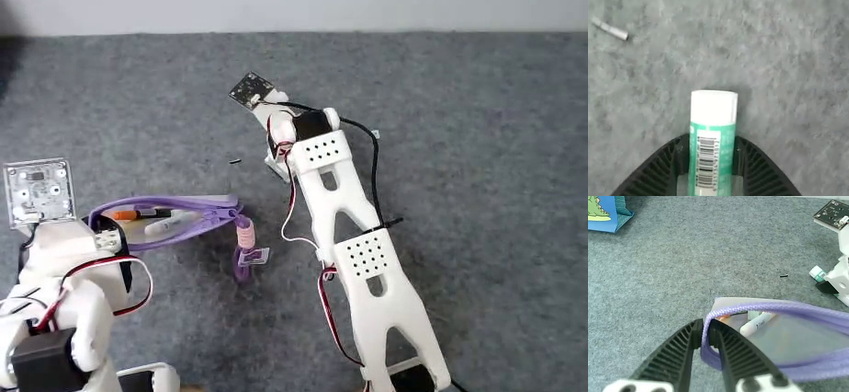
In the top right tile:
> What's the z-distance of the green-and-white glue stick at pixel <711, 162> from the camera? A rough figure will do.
around 12 centimetres
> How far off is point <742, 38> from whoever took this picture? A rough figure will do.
around 12 centimetres
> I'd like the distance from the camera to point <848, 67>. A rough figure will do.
around 13 centimetres
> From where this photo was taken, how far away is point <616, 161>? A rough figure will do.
around 13 centimetres
